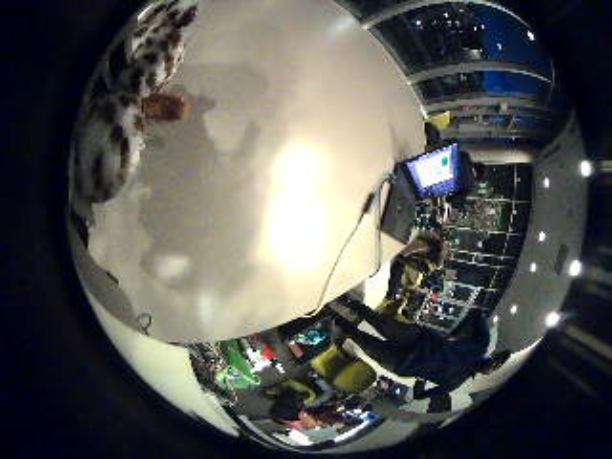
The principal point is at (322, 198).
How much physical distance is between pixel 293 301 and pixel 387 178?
42.2 cm

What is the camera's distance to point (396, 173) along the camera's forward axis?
468 mm

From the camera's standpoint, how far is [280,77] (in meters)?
0.20

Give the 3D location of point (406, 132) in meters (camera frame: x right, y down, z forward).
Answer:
(0.383, -0.272, 0.578)

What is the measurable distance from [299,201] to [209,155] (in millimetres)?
154

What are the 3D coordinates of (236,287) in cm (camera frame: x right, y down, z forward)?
(-13.5, 14.8, 17.1)

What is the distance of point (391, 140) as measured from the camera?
0.47 metres

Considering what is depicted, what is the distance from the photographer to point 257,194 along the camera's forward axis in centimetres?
19.6

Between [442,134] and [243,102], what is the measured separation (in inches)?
201.40

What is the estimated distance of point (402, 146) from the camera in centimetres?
54.5

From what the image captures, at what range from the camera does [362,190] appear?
359 mm

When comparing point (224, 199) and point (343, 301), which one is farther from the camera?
point (343, 301)

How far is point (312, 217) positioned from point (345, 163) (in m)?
0.14

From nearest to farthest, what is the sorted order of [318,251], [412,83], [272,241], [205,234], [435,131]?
[205,234] < [272,241] < [318,251] < [435,131] < [412,83]

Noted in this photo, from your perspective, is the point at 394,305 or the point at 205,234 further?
the point at 394,305

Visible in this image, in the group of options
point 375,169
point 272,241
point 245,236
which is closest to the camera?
point 245,236

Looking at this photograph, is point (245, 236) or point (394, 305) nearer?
point (245, 236)

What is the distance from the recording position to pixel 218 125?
153 mm

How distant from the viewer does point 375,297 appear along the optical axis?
1.23m

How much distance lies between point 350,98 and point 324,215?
0.958 ft

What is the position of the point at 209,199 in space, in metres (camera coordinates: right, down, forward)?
(-0.147, 0.011, 0.153)

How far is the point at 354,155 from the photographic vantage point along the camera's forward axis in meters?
0.34

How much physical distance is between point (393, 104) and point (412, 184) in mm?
356
